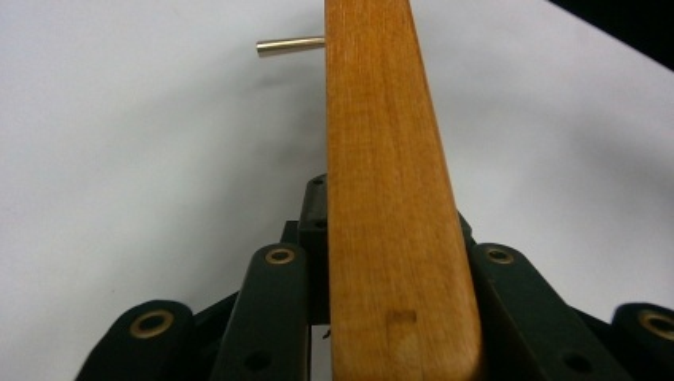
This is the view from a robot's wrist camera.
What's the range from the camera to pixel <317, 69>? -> 0.240m
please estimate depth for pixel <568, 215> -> 0.214m
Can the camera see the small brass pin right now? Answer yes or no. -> yes
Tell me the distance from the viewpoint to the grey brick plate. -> I can't spot any grey brick plate.
